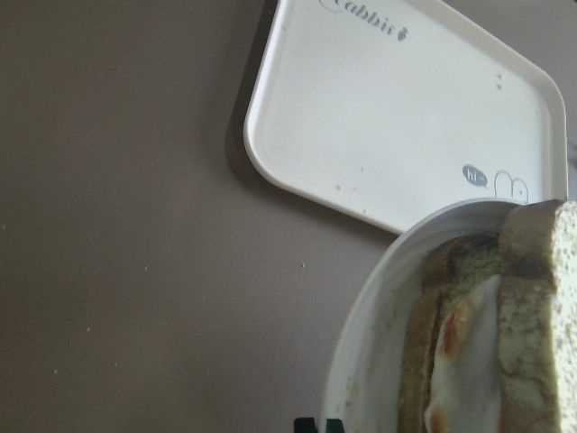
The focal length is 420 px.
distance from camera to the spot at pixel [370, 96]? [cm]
33

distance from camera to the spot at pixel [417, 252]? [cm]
20

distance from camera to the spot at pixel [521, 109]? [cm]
40

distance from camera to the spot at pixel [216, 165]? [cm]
26

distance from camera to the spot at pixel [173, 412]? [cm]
22

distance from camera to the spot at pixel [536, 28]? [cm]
45

